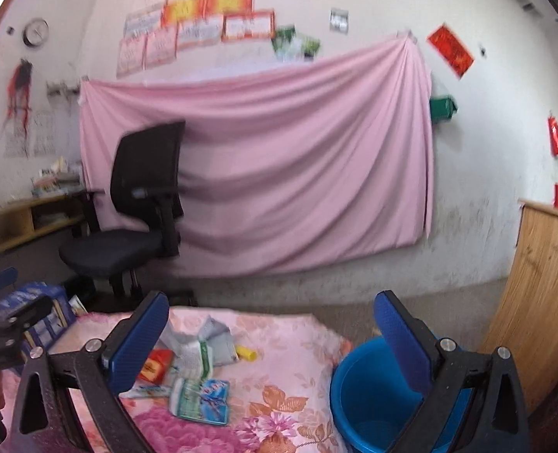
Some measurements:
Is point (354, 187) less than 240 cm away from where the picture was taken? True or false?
True.

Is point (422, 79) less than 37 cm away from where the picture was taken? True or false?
False.

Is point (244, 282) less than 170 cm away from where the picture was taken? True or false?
True.

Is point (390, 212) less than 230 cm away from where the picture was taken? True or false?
True.

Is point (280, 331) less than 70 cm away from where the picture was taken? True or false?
True.

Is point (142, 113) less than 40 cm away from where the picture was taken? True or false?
False.

